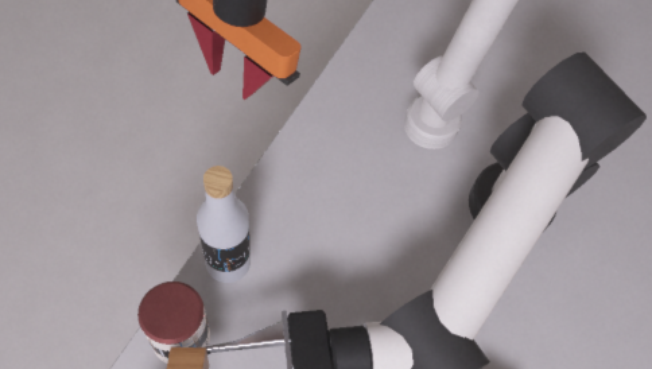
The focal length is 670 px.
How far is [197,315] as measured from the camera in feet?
2.442

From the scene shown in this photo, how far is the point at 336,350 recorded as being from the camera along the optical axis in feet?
2.322

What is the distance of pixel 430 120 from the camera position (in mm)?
972

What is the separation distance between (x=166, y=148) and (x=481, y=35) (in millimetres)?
1270

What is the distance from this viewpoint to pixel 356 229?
934mm

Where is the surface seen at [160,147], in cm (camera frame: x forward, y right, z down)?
(191.9, -47.2, -10.5)

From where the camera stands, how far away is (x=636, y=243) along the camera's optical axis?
0.960 metres

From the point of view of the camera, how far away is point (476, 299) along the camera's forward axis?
71.9cm

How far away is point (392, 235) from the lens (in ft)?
3.066

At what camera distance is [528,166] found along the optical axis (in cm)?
74.0

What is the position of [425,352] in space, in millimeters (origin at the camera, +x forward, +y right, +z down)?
(705, 104, 177)

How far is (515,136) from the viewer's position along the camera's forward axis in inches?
32.60

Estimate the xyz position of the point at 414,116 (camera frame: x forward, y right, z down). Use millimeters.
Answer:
(990, 129, -99)
